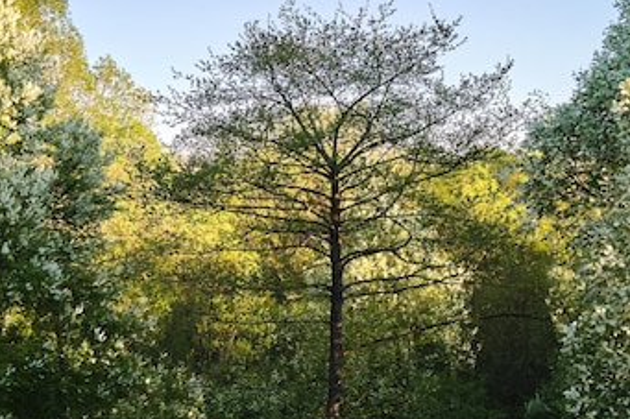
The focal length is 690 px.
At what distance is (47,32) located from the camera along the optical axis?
27.0 m

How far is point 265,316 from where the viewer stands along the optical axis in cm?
2253

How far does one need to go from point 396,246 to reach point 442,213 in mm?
1348

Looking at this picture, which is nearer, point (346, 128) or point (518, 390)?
point (346, 128)

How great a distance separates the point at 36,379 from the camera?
13787 mm

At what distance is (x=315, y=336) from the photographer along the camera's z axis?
2565cm

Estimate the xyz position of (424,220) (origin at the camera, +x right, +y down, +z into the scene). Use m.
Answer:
(2.58, 0.27, 16.34)

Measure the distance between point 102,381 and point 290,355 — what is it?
1816 cm

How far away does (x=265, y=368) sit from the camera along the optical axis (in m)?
29.4

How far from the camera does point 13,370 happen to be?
13035mm

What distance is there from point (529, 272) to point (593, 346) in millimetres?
21860

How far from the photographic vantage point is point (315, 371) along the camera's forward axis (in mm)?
25123

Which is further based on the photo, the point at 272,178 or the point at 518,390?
the point at 518,390

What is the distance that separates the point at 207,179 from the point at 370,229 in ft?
15.2

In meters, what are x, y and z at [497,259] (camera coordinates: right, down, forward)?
(4.42, 1.21, 16.64)

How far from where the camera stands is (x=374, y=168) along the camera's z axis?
16149 millimetres

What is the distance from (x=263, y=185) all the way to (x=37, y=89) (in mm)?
5922

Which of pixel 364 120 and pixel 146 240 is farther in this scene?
pixel 146 240

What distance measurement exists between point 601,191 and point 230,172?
8306 mm

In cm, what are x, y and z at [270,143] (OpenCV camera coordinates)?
(-101, -152, 1594)

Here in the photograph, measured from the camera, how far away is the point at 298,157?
633 inches
